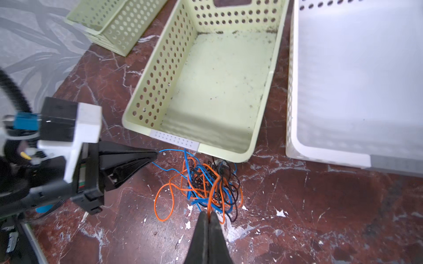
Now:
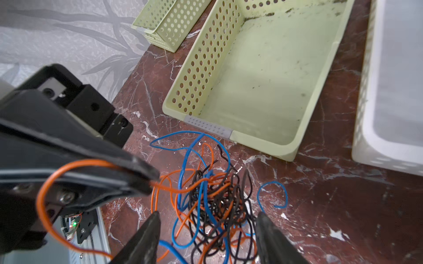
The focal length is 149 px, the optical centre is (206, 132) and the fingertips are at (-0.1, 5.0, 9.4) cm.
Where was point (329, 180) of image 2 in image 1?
[273, 173]
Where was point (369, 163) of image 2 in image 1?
[296, 158]
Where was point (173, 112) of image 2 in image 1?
[137, 126]
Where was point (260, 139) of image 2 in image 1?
[224, 150]
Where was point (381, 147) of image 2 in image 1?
[301, 150]
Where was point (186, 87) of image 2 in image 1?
[146, 99]
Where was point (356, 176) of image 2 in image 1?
[289, 168]
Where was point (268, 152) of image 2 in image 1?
[232, 160]
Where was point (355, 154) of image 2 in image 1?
[287, 152]
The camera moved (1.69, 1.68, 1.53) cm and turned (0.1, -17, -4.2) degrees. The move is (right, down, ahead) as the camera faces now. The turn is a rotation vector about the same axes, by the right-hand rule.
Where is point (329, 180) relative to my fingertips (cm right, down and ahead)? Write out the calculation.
Match in image 1: (273, 173)
Lens distortion: small
Without the rotation = (273, 173) rotated by (-0.1, 17, 4.2) degrees = (332, 189)
Disparity in y = 189 - 180 = 9 px, too small to triangulate
Depth by eye ≈ 17.5 cm
Right of the camera ≈ 14.6 cm
Down from the camera ≈ 5.3 cm
Offset = (right, down, depth) - fingertips = (14.6, 5.3, 17.5) - (-0.1, 5.0, 9.4) = (14.7, 0.3, 8.1) cm
Between the fingers? no
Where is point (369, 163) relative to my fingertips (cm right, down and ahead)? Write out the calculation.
Match in image 1: (296, 158)
Lens distortion: small, but non-square pixels can throw off triangulation
Depth by eye ≈ 15.6 cm
Right of the camera ≈ 17.1 cm
Down from the camera ≈ 3.0 cm
Offset = (right, down, depth) - fingertips = (17.1, 3.0, 15.6) - (-0.1, 5.0, 9.4) = (17.2, -2.0, 6.2) cm
Between the fingers? no
